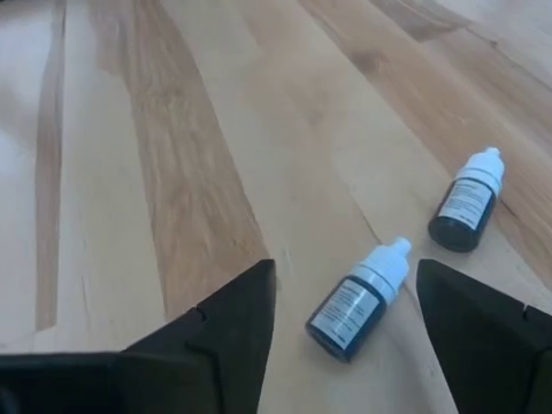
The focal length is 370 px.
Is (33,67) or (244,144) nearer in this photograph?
(244,144)

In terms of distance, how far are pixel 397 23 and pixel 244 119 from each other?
124mm

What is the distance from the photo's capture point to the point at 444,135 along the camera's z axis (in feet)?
0.572

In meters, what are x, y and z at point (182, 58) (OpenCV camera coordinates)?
(-0.064, -0.102, 0.264)

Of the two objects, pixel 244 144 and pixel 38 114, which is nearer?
pixel 244 144

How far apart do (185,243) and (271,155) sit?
0.060 m

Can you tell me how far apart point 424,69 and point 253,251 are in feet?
0.470

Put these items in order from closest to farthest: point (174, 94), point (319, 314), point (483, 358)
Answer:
point (483, 358)
point (319, 314)
point (174, 94)

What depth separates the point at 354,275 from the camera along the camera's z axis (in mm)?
126

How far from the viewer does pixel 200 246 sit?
166mm

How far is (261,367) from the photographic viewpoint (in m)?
0.089

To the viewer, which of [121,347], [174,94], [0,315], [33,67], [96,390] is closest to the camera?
[96,390]

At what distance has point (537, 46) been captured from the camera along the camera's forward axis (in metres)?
0.198

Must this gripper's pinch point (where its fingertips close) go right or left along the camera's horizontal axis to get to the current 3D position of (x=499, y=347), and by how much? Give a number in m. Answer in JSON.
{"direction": "right", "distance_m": 0.020}

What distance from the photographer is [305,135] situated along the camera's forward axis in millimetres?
194

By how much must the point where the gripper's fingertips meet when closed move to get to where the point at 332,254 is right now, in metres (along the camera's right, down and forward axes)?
(0.002, 0.000, 0.042)

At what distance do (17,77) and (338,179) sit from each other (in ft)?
0.857

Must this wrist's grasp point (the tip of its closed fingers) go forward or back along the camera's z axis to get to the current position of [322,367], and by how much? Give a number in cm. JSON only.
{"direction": "forward", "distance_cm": 1.8}

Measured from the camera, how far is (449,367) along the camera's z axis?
8.4 cm

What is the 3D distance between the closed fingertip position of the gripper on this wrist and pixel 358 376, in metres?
0.040

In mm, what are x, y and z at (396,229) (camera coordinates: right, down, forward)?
(50, 9, 150)

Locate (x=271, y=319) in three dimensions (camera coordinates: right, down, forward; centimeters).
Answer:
(-0.1, 2.9, 9.8)

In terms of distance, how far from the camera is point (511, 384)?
0.200ft

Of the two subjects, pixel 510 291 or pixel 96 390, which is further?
pixel 510 291

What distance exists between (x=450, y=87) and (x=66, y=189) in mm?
211

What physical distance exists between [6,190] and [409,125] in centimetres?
21.8

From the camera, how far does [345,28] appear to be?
247 mm
